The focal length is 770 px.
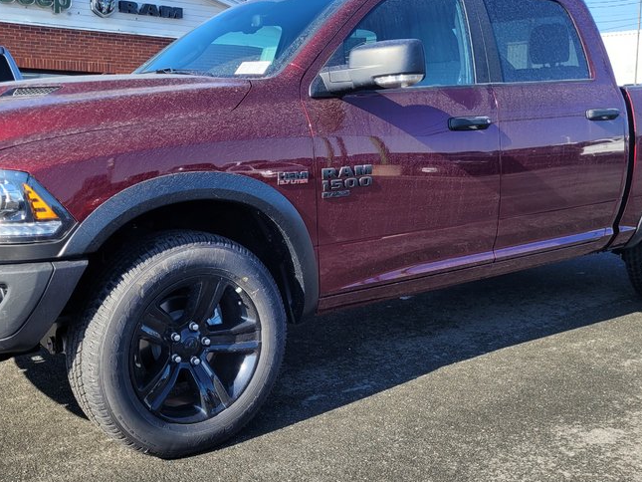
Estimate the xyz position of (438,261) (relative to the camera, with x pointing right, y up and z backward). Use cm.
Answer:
(55, -9, -364)

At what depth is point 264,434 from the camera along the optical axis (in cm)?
314

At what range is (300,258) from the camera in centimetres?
313

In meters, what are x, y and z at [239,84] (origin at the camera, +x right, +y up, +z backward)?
(-0.32, 0.62, -3.04)

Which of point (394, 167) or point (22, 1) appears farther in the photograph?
point (22, 1)

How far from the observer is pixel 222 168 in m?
2.86

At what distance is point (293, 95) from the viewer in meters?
3.11

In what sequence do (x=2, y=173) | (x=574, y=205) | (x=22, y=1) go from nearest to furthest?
(x=2, y=173) → (x=574, y=205) → (x=22, y=1)

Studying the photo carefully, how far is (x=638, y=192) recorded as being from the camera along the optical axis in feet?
14.8

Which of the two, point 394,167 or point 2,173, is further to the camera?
point 394,167

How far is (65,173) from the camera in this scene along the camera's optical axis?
255cm

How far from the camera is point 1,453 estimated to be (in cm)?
293

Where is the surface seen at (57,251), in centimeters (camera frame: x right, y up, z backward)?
(-88, -3, -256)

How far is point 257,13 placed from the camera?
383 cm

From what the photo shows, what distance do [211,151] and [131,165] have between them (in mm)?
313

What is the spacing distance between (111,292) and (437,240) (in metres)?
1.55

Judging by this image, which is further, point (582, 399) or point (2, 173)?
point (582, 399)

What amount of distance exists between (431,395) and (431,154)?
1085 millimetres

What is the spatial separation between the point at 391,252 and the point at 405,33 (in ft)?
3.51

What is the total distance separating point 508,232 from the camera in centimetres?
389

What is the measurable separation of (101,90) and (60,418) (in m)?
1.38

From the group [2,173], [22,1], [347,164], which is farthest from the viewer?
[22,1]

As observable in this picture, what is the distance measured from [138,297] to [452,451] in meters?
1.31
